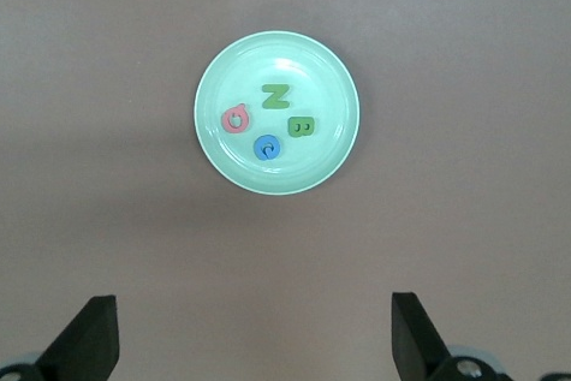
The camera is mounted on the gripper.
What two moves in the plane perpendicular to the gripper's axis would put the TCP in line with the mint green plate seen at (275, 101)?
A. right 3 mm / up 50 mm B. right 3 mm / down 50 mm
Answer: A
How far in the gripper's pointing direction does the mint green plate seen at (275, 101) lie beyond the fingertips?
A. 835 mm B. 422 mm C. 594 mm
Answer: B
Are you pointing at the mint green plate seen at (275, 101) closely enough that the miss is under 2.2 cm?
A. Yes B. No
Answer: B
